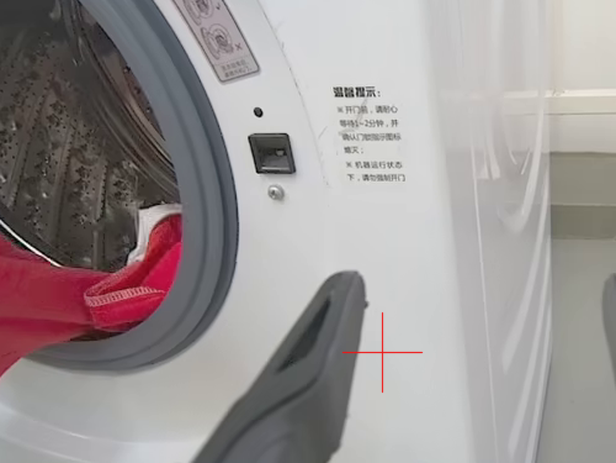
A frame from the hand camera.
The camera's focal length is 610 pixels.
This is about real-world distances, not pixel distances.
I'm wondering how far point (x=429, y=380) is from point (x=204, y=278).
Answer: approximately 5.7 inches
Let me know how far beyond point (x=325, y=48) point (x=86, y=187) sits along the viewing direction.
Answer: approximately 17.6 inches
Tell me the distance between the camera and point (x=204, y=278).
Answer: approximately 15.1 inches
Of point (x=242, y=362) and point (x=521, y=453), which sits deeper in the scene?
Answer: point (x=521, y=453)
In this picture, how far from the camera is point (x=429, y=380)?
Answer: approximately 12.9 inches
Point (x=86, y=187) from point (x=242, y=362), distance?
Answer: approximately 14.5 inches
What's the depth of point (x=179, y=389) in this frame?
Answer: approximately 17.8 inches
